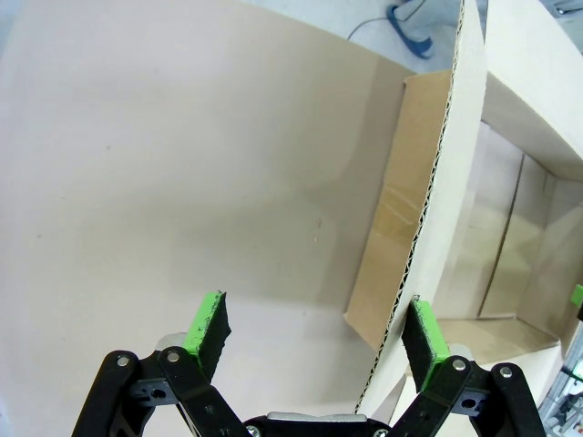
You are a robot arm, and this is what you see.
Prompt: How far is the spot at pixel (135,395) from me, looking through this camera? Use centimetres.
Response: 8.5

Prompt: Say whether the spot at pixel (109,275) sits closer to the lens than the spot at pixel (477,244) does.
Response: Yes

Prompt: I'd like the distance from the camera to the spot at pixel (242,209). Use centimetres.
Response: 27.6

Prompt: how far apart the spot at pixel (109,275) and the spot at pixel (477,244)
Use centimetres.
Response: 41.1

Prompt: What is the depth value of the spot at pixel (524,365)? Use centimetres.
Response: 30.9

Prompt: The spot at pixel (106,52) — depth? Use centimetres.
Response: 21.1

Prompt: Where along the depth axis is the spot at pixel (271,202), counting from the camera? Use centimetres.
Response: 28.2

Prompt: Distance, the spot at pixel (271,202) to the spot at pixel (524,365)? Use centimetres.
Response: 36.1

